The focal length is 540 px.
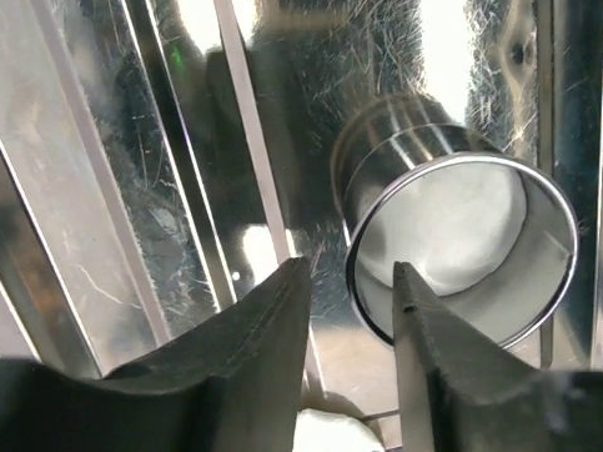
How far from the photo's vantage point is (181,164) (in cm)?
15.8

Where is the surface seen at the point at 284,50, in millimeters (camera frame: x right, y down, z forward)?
(-4, -47, 145)

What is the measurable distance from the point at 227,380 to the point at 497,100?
0.392 feet

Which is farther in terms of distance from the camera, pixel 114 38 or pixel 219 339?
pixel 114 38

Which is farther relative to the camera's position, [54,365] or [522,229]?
[54,365]

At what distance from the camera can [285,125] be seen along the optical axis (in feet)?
0.505

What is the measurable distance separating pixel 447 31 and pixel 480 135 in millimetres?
31

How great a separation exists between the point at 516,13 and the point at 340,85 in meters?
0.053

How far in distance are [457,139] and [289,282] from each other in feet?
0.196

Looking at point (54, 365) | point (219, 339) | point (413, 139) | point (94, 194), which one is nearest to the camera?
point (219, 339)

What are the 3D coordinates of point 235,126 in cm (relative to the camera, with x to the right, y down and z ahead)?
(-1.8, -2.8, 15.4)

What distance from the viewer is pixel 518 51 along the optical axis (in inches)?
5.73

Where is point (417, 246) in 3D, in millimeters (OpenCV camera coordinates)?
(35, 6, 159)

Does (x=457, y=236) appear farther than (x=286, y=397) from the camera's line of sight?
Yes

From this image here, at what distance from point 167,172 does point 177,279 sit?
35mm

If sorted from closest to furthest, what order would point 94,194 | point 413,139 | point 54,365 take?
point 413,139 < point 94,194 < point 54,365

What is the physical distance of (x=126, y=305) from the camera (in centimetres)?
17.7

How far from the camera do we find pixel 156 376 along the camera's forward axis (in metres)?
0.072

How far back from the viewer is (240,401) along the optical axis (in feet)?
0.240

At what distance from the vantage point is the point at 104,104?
0.150 meters

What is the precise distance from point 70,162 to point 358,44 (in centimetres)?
8.6

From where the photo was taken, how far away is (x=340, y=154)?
15.7 centimetres

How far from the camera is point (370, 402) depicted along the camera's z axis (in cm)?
19.9
